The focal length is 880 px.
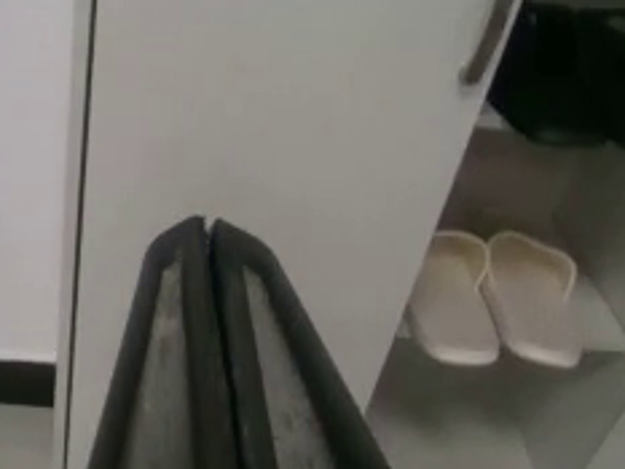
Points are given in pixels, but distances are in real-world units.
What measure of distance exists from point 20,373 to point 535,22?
1.983 ft

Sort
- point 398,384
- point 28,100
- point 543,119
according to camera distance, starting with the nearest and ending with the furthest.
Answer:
point 543,119
point 28,100
point 398,384

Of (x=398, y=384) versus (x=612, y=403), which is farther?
(x=398, y=384)

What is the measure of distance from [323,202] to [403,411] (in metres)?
0.419

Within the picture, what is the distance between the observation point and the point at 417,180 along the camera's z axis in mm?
541

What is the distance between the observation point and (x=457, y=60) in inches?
19.63

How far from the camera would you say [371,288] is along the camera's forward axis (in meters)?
0.586

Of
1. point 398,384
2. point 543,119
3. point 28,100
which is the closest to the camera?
point 543,119

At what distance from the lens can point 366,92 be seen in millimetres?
498

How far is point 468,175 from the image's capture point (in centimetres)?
85.0

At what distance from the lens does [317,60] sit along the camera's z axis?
0.480 m

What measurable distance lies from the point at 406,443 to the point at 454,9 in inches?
19.59

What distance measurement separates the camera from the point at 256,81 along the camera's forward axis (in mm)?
480

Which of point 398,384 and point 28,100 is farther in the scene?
point 398,384

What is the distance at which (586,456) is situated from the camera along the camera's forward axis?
2.594ft

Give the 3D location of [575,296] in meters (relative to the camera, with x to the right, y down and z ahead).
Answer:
(0.213, 0.053, 0.792)

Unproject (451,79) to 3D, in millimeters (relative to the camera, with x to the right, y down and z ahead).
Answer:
(71, -83, 505)

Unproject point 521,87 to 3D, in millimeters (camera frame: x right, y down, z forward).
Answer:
(128, -93, 606)

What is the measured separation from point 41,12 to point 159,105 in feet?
0.908

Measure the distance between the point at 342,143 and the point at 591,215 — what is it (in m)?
0.390

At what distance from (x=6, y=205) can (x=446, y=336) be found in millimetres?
411

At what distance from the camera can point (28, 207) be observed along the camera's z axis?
31.35 inches
